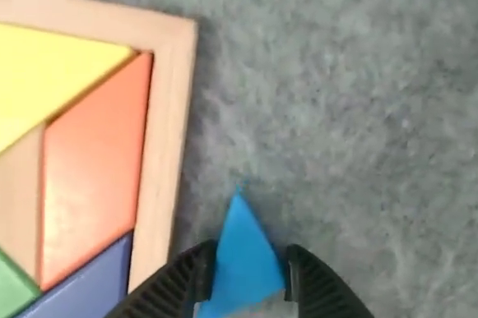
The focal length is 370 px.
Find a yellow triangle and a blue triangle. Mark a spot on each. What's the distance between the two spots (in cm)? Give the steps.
Yellow triangle: pixel (38, 70), depth ≈ 9.7 cm
Blue triangle: pixel (248, 274), depth ≈ 11.1 cm
Gap in the image plane ≈ 7.8 cm
Depth gap = 11.1 - 9.7 = 1.4 cm
Total distance = sqrt(gap in the image plane^2 + depth gap^2) = sqrt(7.8^2 + 1.4^2) = 7.9 cm
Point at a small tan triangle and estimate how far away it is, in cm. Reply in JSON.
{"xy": [14, 172], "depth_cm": 10.1}
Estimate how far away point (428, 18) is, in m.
0.11
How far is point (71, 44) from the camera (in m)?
0.10
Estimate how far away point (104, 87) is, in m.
0.10
